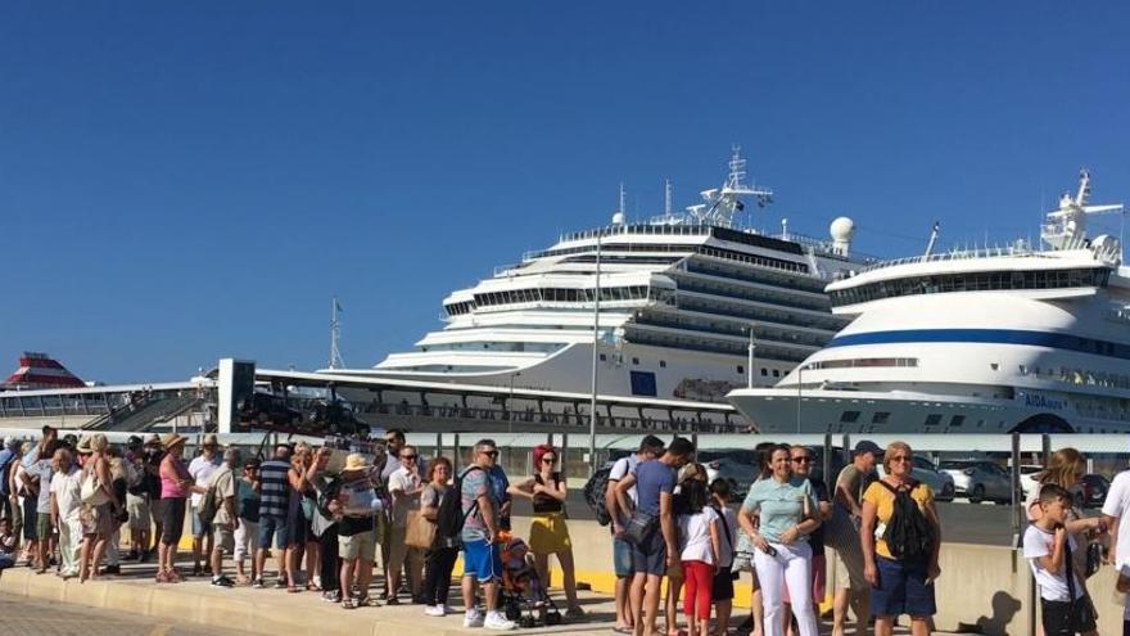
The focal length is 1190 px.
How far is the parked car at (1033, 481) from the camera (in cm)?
1353.9
